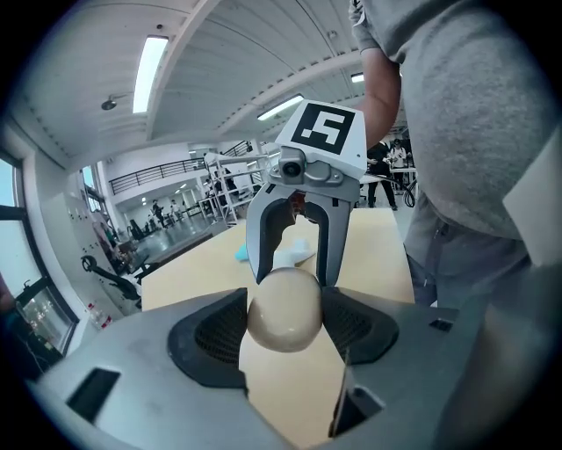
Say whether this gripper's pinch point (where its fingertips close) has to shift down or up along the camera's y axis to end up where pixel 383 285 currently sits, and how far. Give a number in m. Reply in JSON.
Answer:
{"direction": "down", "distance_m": 0.087}

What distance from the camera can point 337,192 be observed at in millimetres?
135

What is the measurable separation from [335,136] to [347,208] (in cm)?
7.8

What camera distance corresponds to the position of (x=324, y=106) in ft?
0.403

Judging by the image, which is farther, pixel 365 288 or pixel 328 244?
pixel 365 288

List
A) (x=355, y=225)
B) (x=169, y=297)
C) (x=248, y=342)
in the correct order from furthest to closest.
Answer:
(x=355, y=225), (x=169, y=297), (x=248, y=342)

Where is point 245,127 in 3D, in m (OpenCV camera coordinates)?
(-1.213, -3.018, 3.501)

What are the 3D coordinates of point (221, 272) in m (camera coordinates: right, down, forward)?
(-0.232, 0.174, 0.449)

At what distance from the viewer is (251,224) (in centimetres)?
14.6

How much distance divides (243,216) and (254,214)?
3.639 meters

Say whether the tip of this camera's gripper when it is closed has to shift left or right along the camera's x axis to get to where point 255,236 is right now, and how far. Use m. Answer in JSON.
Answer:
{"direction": "left", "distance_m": 0.039}

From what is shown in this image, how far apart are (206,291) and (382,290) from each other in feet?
1.588

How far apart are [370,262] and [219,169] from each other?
11.496ft

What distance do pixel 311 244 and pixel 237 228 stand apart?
605 mm

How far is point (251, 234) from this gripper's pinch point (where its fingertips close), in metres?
0.070

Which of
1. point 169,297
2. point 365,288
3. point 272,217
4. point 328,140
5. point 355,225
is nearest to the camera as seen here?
point 328,140

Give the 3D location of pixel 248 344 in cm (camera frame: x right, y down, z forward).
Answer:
(-7.0, 22.9, 19.9)

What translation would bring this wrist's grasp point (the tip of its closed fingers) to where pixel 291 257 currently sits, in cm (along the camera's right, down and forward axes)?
(1.7, 5.3, 32.1)

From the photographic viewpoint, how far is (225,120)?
2.758 meters

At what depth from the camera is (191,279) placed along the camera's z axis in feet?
1.422

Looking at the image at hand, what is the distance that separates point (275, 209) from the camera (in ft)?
0.510

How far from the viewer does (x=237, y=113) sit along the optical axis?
8.398ft

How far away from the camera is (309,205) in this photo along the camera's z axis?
14.7 centimetres

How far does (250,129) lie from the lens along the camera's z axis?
377.0cm

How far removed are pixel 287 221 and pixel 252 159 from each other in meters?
4.478

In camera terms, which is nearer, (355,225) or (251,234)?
(251,234)
